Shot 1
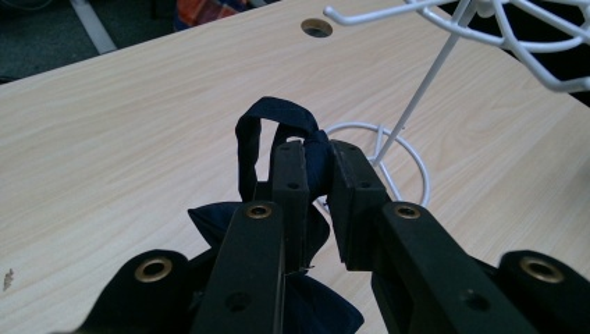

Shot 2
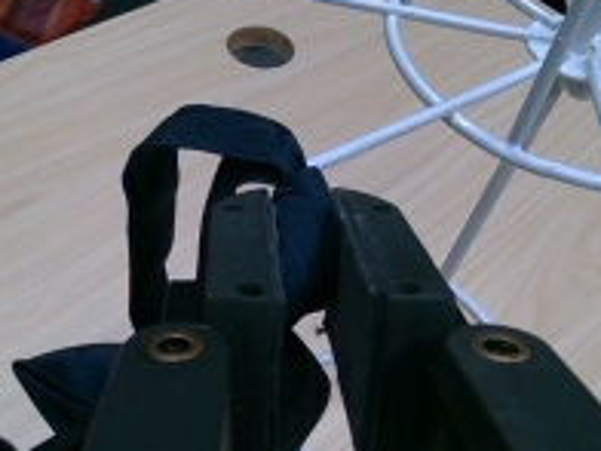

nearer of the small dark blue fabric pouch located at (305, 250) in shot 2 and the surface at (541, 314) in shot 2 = small dark blue fabric pouch located at (305, 250) in shot 2
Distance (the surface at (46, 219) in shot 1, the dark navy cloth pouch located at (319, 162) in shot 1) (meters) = 0.27
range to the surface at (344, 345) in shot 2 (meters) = 0.10
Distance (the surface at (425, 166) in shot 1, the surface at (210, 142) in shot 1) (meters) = 0.24
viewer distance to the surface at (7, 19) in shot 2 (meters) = 0.90
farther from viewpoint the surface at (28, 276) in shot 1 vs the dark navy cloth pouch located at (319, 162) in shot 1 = surface at (28, 276) in shot 1
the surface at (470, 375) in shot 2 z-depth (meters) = 0.07
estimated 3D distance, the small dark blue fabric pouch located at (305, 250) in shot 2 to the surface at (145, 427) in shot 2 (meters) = 0.05
